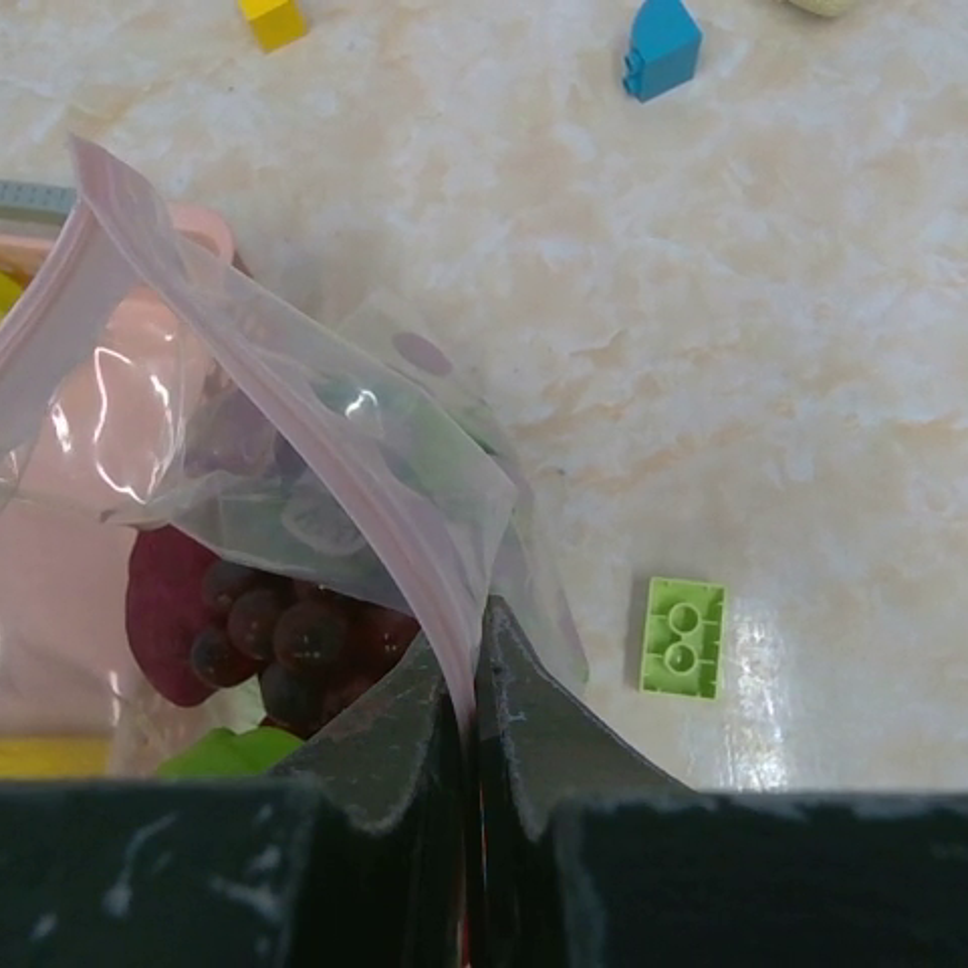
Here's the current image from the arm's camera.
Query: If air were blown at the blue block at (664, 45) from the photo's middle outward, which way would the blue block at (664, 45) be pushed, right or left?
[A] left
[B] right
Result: B
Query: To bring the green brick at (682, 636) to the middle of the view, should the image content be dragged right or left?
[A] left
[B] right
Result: A
